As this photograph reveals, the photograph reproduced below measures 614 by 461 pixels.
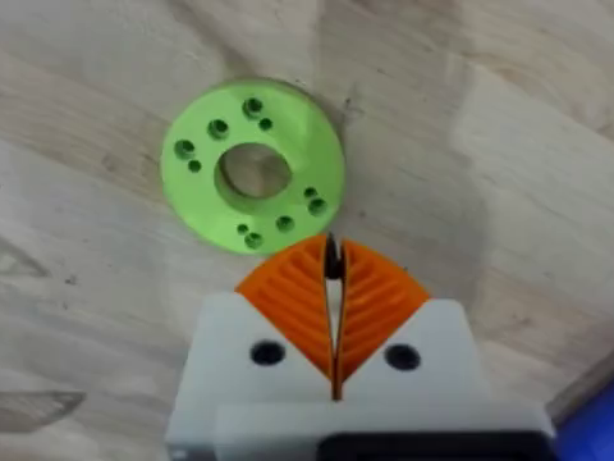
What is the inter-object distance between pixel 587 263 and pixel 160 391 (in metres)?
0.290

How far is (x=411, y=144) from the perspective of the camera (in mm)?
237

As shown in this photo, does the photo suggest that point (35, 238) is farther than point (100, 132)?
Yes

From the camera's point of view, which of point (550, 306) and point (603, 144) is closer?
point (603, 144)

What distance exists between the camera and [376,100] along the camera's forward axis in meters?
0.225

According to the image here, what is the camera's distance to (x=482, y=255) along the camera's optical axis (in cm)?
27.3

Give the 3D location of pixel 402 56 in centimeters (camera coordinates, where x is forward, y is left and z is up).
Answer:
(21.4, -4.4, 8.0)

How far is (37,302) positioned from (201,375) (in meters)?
0.217

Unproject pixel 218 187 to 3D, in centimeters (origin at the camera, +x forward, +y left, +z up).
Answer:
(23.3, 4.4, 2.1)

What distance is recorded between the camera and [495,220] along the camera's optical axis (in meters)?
0.261

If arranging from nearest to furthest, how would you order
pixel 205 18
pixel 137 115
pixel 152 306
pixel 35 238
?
pixel 205 18 < pixel 137 115 < pixel 35 238 < pixel 152 306

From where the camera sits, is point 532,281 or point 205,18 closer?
point 205,18

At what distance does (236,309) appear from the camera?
147mm

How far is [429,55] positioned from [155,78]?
12.8cm

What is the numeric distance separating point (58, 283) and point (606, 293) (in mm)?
337

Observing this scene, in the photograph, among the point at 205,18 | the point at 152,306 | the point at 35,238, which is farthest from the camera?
the point at 152,306

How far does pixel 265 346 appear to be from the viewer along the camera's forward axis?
134 millimetres

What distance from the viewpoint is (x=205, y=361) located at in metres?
0.129

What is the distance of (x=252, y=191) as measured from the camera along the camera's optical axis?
0.249 m

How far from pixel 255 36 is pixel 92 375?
0.250 metres

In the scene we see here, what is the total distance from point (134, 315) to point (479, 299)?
21.5cm

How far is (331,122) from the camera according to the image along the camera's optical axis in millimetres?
231

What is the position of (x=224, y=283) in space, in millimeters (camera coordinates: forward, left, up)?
(284, 50, -32)
